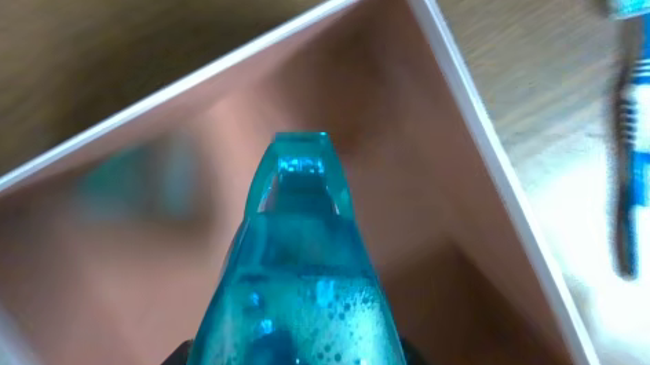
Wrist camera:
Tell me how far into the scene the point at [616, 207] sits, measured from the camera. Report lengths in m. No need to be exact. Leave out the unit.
0.27
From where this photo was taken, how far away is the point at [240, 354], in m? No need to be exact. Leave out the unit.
0.07
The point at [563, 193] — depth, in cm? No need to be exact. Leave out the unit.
27
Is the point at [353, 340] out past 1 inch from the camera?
Yep
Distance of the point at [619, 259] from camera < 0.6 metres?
Yep
